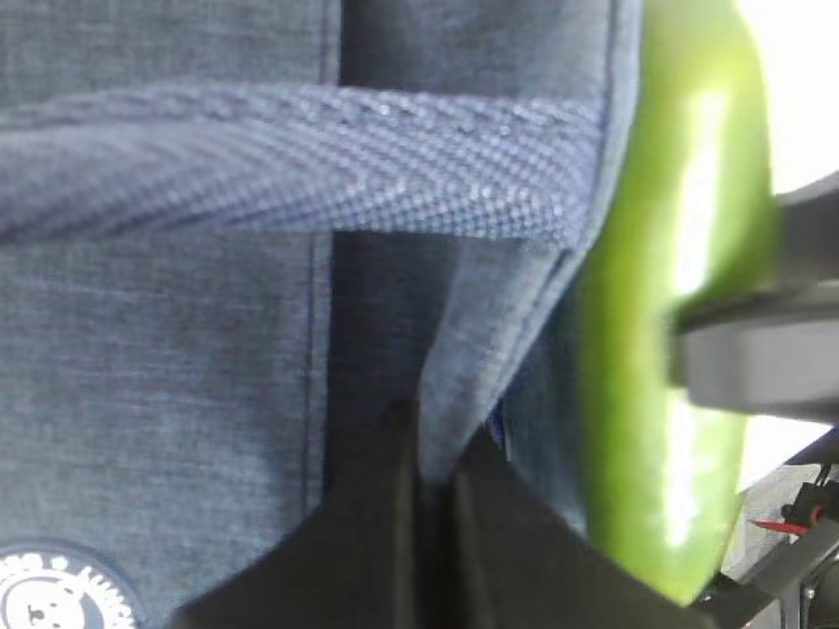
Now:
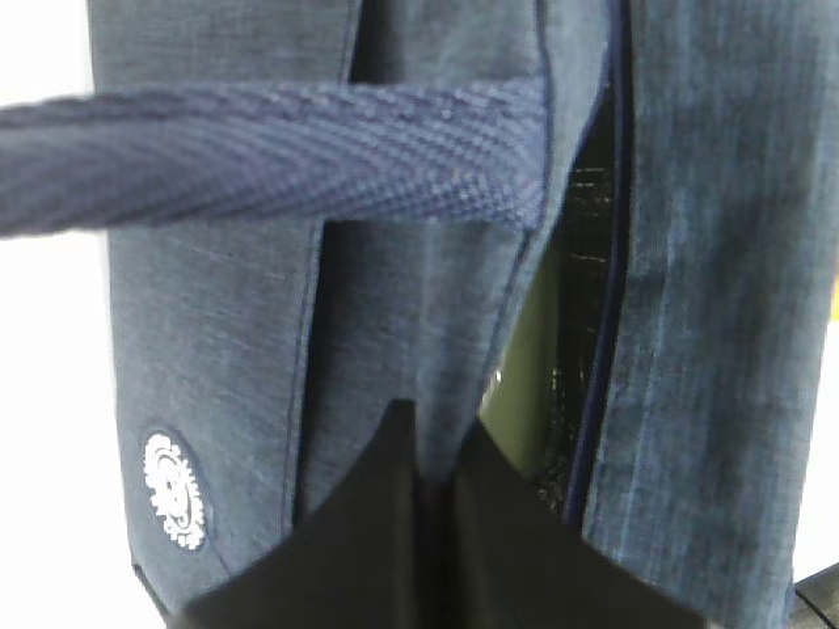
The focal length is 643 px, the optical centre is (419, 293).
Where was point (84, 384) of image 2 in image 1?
out of view
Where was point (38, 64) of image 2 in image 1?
out of view
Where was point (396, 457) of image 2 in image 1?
on the gripper
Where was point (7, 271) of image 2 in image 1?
out of view
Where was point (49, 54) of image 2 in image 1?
out of view
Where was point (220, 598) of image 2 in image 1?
on the gripper
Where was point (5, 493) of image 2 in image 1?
out of view
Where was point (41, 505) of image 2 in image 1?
out of view
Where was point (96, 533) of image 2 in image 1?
out of view
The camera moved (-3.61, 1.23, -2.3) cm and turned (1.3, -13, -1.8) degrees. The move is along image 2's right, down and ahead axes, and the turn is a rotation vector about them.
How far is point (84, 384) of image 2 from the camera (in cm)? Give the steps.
In image 1: out of view, so can't triangulate
Depth ~ 30.4 cm
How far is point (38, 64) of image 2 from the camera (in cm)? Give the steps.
In image 1: out of view, so can't triangulate
Depth ~ 27.7 cm
